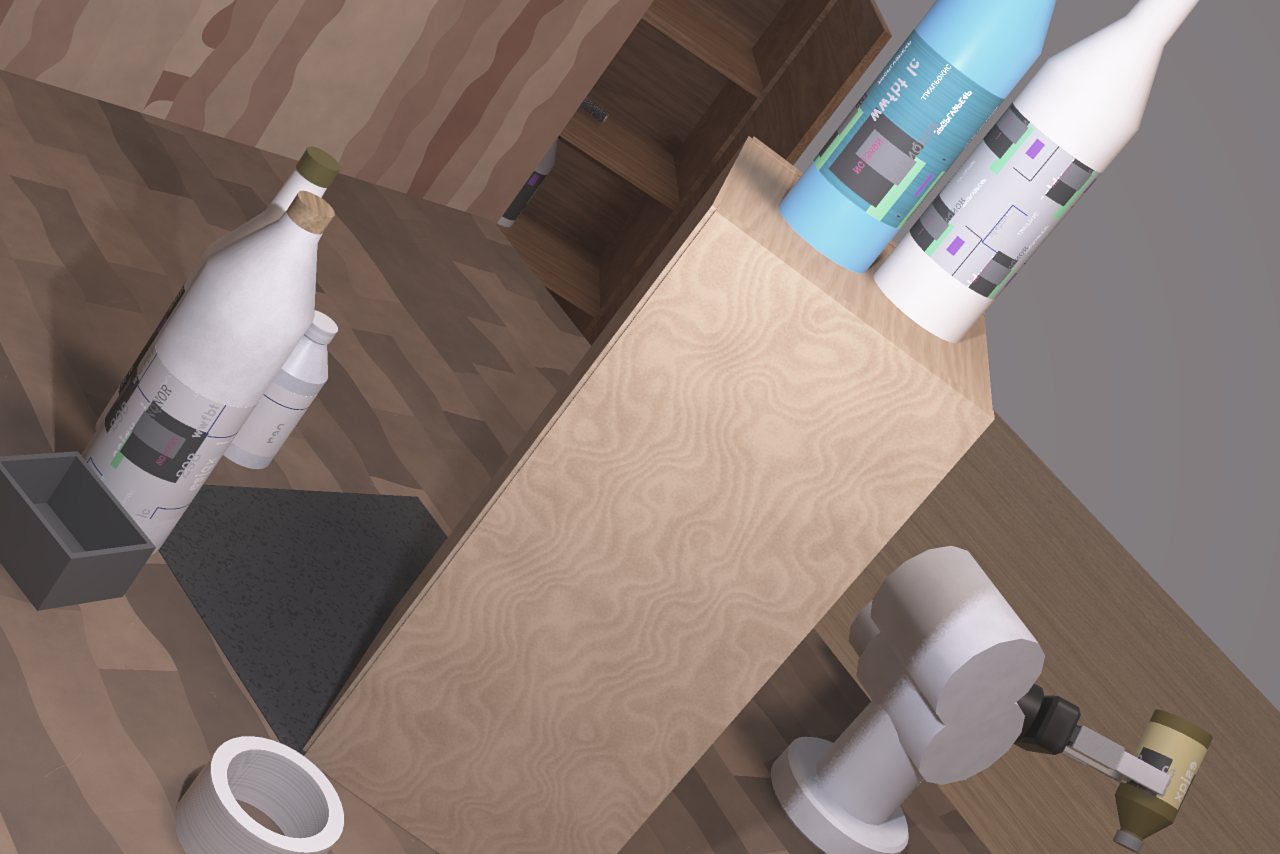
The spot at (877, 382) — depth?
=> 1.17 m.
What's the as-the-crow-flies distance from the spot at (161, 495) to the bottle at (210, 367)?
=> 0.12 m.
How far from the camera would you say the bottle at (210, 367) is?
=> 1.32 m.
